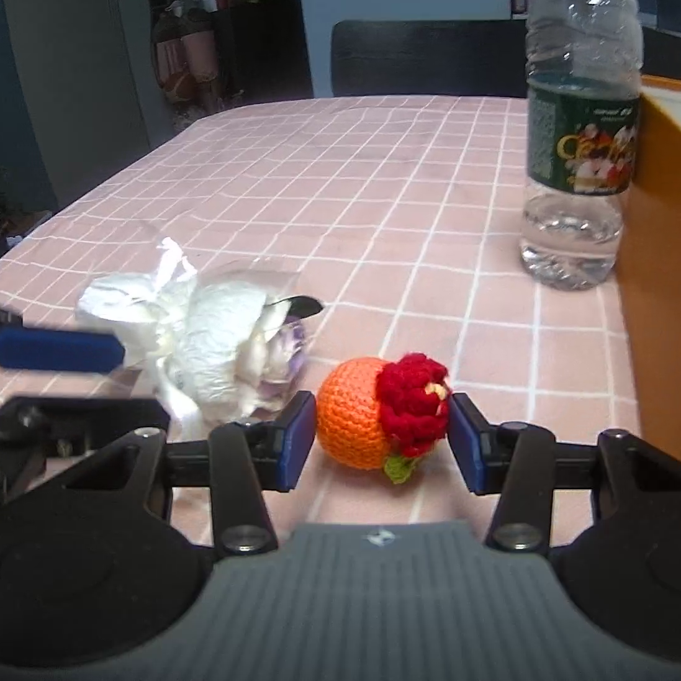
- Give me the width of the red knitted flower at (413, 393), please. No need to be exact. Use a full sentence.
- The physical width of the red knitted flower at (413, 393) comes out to 2 centimetres.
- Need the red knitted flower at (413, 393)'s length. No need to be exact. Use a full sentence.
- Lengthwise, the red knitted flower at (413, 393) comes in at around 3 centimetres.
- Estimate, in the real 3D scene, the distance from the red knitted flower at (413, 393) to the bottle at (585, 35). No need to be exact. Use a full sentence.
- A straight line from the red knitted flower at (413, 393) to the bottle at (585, 35) would be 19 centimetres long.
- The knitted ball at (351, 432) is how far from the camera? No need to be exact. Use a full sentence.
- The range from the camera to the knitted ball at (351, 432) is 15 centimetres.
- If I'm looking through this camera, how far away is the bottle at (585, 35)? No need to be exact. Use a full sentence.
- Along the camera's viewing axis, the bottle at (585, 35) is 19 centimetres out.
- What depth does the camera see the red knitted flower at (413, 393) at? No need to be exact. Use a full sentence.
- The z-distance from the camera to the red knitted flower at (413, 393) is 14 centimetres.
